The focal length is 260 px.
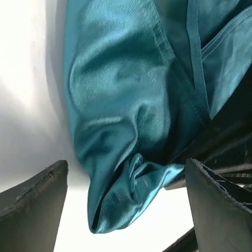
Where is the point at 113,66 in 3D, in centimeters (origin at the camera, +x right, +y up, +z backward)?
(-0.7, 3.4, -15.0)

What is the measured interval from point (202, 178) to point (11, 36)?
104mm

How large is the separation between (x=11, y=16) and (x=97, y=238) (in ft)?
0.488

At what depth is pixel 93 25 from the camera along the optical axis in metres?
0.133

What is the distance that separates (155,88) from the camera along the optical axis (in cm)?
17.1

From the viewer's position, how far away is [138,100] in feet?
0.532

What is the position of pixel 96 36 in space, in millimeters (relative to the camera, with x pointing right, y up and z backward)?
(-15, 46, -136)

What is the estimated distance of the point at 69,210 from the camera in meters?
0.162

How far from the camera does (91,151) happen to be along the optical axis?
0.510 feet

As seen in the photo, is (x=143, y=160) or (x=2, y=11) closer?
(x=2, y=11)

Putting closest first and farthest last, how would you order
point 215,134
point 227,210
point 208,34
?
point 227,210
point 215,134
point 208,34

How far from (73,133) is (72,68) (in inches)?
1.41

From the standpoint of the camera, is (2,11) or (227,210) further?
(2,11)

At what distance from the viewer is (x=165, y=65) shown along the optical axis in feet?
0.566

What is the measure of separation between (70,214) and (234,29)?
7.09 inches

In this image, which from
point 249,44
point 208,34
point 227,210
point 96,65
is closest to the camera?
point 227,210

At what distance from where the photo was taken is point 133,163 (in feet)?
0.535

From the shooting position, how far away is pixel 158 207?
223mm

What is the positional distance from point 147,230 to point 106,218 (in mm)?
85

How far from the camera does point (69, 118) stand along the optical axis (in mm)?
144

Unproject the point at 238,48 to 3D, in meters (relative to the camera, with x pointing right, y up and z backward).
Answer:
(0.091, 0.063, -0.212)

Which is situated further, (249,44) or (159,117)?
(249,44)

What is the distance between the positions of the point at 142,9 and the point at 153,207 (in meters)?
0.151
